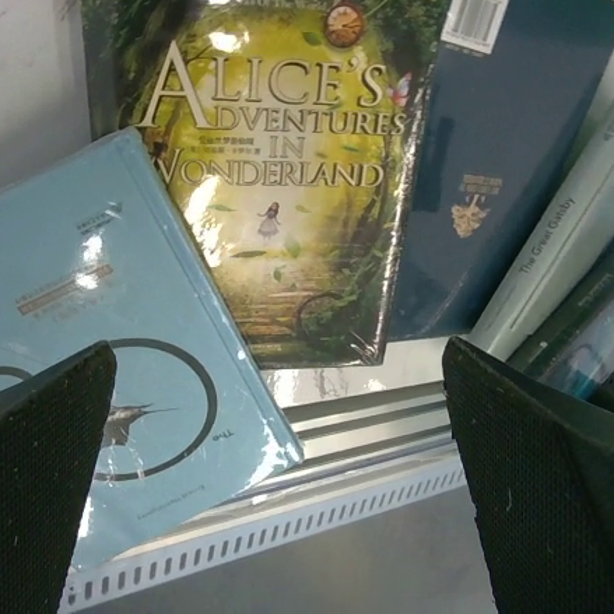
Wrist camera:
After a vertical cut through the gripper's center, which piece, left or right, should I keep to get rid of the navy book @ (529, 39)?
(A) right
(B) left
(B) left
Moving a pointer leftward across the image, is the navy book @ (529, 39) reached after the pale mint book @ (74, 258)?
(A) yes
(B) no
(B) no
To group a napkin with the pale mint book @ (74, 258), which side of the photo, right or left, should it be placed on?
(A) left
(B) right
(A) left
